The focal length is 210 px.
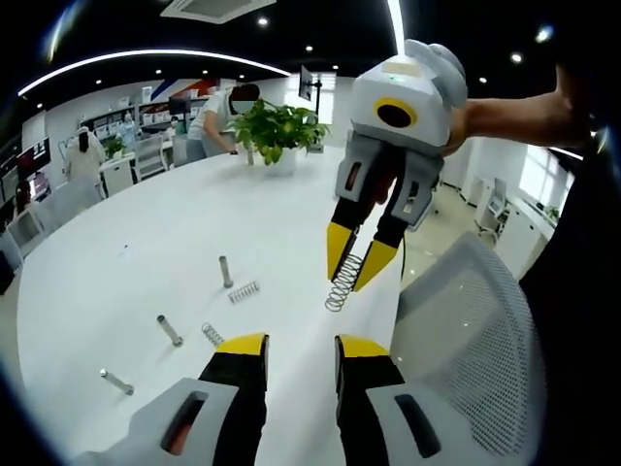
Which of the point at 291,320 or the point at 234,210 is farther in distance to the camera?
the point at 234,210

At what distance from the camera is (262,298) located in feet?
1.002

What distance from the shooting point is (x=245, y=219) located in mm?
507

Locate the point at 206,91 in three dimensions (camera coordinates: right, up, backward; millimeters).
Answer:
(-3055, 4636, -4515)

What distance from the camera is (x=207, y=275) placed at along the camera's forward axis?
33.4 cm

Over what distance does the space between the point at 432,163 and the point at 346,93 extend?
237.43 inches

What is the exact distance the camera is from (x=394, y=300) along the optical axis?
0.316 meters

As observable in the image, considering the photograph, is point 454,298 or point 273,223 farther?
point 273,223

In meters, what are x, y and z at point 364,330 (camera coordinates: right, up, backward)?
(0.085, -0.127, -0.267)

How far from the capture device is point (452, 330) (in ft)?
0.708

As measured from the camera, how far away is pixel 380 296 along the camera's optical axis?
1.060ft

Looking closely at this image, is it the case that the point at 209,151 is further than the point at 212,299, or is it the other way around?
the point at 209,151

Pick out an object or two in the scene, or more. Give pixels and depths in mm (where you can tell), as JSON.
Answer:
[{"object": "held spring", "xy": [343, 282], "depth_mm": 165}, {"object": "person", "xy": [224, 116], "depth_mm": 1274}, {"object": "grey mesh chair", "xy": [476, 331]}]

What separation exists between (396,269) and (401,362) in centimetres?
19.0

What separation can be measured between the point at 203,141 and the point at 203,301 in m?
1.531

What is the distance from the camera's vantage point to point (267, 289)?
1.055ft

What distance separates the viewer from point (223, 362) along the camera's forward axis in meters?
0.070

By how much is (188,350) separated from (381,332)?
27.1cm
